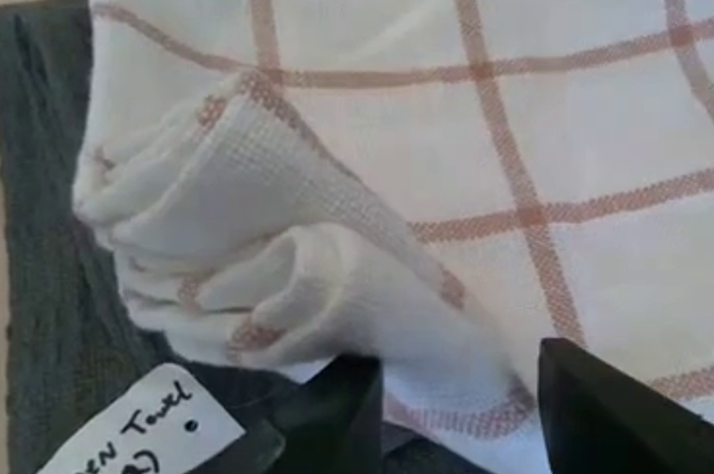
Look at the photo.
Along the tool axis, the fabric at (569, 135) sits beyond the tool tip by 3.7 inches.
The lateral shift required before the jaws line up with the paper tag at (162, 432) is 2.4 inches to the left.
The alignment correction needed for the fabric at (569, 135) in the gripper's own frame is 1.4 inches to the right and 1.0 inches up.
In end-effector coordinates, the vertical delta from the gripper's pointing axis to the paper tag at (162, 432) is 0.9 inches down.
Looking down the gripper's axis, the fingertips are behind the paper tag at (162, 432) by 0.5 inches.
